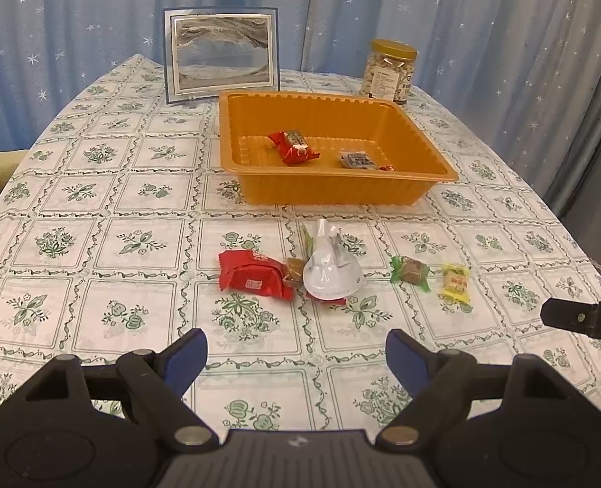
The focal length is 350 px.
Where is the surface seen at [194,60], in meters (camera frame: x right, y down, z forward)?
(-0.180, -0.312, 0.526)

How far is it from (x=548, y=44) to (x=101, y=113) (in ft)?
4.305

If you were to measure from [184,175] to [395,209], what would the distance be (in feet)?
0.860

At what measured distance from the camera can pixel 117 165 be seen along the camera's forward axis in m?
0.408

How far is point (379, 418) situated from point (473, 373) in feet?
0.565

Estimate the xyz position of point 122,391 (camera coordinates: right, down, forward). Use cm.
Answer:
(-4.8, 4.0, 8.1)

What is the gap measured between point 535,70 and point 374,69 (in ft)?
2.553

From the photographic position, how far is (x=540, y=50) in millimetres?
846

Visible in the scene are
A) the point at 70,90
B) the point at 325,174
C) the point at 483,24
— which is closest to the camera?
the point at 325,174

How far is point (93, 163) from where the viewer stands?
40.6cm

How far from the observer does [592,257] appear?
42.12 inches

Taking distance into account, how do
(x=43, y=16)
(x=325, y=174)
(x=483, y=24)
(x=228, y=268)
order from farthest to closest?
(x=483, y=24) > (x=43, y=16) > (x=325, y=174) > (x=228, y=268)

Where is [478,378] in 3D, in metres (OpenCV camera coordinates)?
(0.048, 0.036, 0.082)

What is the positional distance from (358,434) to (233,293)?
24.4 cm

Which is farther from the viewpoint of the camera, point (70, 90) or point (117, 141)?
point (70, 90)

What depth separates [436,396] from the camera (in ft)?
0.236

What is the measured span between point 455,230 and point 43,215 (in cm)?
49.2

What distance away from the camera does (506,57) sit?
824 millimetres

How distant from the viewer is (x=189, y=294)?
0.941 ft

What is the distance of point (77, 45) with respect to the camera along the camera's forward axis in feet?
2.187

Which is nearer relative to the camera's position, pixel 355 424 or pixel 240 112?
pixel 355 424

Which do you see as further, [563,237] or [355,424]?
[563,237]

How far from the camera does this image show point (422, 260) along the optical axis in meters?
0.358
